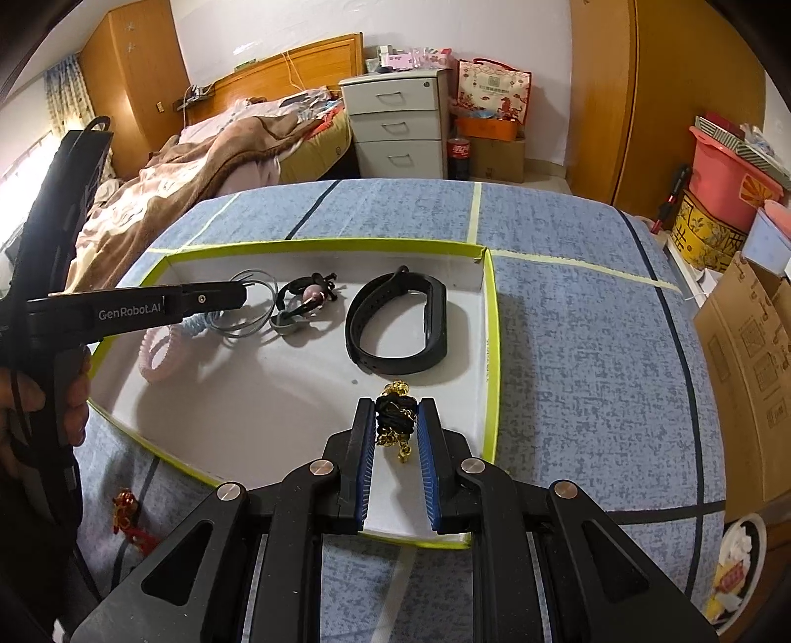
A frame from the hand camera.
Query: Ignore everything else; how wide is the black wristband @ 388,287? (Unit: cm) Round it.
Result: Around 5 cm, I'd say.
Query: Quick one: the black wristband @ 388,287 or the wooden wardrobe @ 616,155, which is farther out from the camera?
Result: Farther: the wooden wardrobe
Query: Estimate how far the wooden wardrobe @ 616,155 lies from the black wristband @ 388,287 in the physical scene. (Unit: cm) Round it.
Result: I get 91 cm.
